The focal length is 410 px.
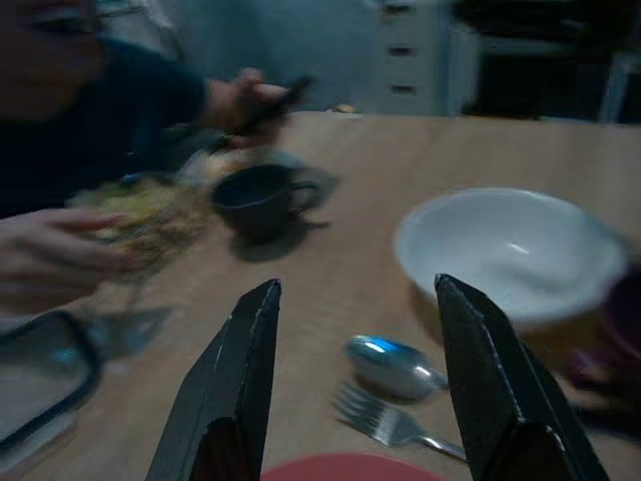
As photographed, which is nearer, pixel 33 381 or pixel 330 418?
pixel 330 418

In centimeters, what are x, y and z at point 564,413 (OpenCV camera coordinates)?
(3.9, 2.8, 6.6)

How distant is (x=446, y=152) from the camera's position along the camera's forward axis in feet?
1.798

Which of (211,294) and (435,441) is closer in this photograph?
(435,441)

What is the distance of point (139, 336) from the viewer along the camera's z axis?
36.9cm

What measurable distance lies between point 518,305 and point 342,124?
0.467 metres

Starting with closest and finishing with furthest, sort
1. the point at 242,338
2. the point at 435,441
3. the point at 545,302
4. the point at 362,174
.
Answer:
the point at 242,338 → the point at 435,441 → the point at 545,302 → the point at 362,174

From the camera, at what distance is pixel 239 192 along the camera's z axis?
0.466 meters

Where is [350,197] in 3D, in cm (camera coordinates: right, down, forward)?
(3.1, -4.9, 49.7)

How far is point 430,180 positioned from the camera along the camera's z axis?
0.497 metres

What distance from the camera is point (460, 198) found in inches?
14.52

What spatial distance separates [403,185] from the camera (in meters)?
0.499

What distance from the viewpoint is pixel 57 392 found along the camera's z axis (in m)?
0.332

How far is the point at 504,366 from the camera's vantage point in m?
0.073

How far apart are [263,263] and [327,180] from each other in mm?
168

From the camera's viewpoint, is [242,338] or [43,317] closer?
[242,338]

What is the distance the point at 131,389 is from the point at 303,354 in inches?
5.51

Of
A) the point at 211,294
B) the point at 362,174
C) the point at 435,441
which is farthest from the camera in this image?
the point at 362,174

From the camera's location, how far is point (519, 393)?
0.225 feet

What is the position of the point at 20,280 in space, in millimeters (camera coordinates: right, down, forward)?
(-222, 31, 299)

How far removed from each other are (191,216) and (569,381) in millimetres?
400

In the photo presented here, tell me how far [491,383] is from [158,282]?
1.340 feet

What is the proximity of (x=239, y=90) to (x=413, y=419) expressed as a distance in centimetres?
42.4
